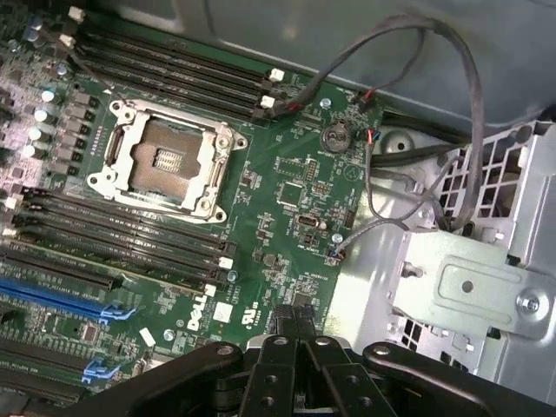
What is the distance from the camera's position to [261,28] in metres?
0.217

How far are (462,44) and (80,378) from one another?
1.043 feet

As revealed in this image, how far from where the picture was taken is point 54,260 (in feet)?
0.797

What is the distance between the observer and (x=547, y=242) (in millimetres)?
182

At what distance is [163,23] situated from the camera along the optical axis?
0.248m

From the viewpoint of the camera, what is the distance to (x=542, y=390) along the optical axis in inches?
7.15

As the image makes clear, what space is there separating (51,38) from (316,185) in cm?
22.2

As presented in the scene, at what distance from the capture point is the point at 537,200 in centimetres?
18.4

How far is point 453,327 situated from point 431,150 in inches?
5.83

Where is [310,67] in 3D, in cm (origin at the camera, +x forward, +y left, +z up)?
(24.9, -2.4, 10.6)

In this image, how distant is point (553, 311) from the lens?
0.592 ft

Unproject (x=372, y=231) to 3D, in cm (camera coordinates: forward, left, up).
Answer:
(26.0, -7.2, -1.4)

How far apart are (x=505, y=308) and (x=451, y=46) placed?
0.143m

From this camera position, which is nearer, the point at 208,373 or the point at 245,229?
the point at 208,373

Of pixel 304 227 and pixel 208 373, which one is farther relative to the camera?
pixel 304 227

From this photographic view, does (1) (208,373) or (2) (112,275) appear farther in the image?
(2) (112,275)

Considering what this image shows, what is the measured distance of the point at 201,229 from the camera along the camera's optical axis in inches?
9.83
